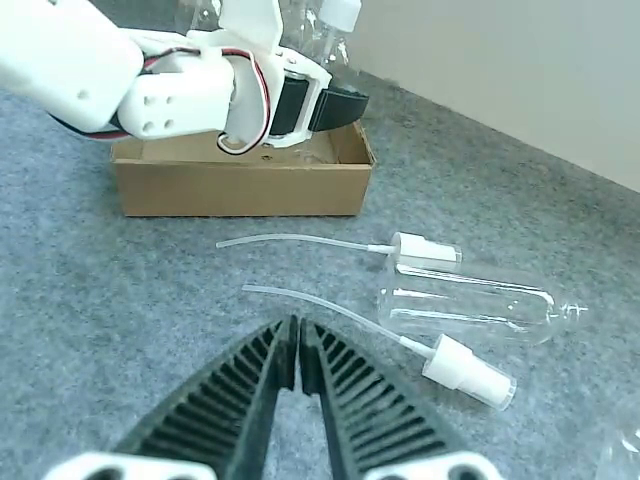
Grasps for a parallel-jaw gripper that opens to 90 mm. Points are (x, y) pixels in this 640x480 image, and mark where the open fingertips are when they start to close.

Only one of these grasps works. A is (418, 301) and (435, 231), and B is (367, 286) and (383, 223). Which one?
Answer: A

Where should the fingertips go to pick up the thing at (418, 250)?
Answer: [[406, 296], [414, 231]]

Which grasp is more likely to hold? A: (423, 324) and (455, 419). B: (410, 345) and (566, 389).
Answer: A

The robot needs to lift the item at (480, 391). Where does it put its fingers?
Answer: [[429, 417], [445, 325]]

